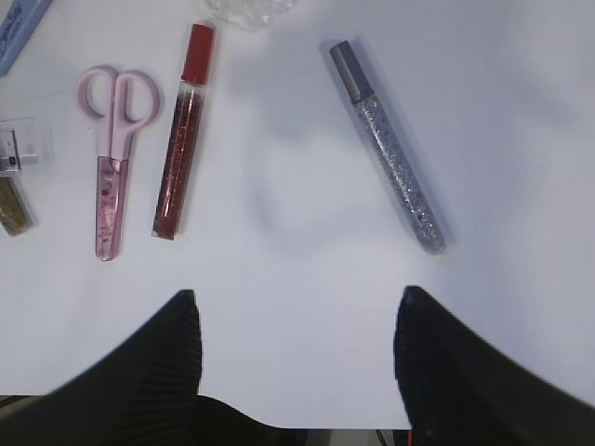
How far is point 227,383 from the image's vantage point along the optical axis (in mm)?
308

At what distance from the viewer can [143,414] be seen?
8.0cm

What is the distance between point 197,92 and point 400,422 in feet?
0.79

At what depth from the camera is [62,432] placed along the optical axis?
2.44 inches

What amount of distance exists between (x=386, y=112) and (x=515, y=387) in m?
0.20

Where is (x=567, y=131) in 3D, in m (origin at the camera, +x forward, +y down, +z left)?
(0.244, -0.039, -0.142)

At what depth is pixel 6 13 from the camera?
29.2 cm

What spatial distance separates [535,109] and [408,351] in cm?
19.1

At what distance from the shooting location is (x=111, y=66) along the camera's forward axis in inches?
11.21

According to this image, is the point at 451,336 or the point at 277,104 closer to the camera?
the point at 451,336

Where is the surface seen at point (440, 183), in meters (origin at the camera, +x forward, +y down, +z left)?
(0.261, -0.012, -0.080)

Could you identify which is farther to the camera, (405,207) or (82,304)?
(82,304)

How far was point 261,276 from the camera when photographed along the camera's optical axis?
29.1 cm

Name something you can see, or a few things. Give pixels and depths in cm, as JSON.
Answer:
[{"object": "pink scissors", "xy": [112, 157], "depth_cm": 28.7}]

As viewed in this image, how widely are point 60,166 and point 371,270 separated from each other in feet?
0.70

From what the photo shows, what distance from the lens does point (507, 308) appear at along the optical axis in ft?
0.87

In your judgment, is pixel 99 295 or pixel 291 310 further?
pixel 99 295

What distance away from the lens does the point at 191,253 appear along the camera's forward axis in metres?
0.30
